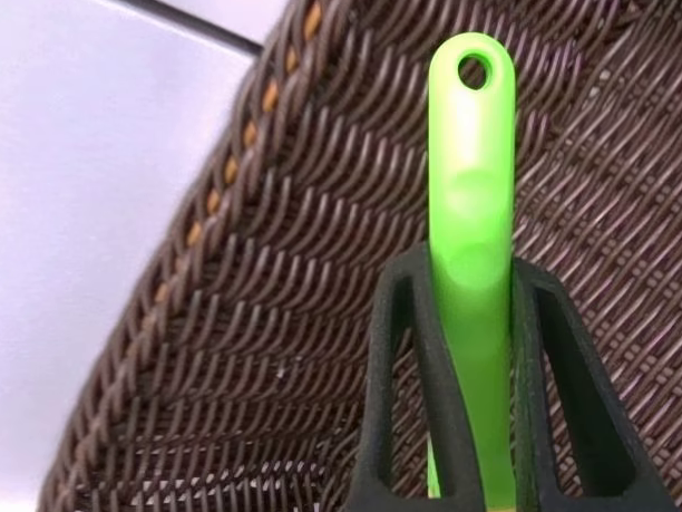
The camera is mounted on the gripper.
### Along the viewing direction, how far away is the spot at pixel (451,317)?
5.1 inches

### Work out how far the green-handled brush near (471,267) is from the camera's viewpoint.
5.0 inches

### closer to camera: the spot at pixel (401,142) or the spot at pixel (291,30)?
the spot at pixel (291,30)

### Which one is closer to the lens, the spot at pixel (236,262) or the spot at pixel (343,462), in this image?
the spot at pixel (236,262)

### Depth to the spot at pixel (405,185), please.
8.6 inches

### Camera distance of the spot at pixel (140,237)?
7.8 inches

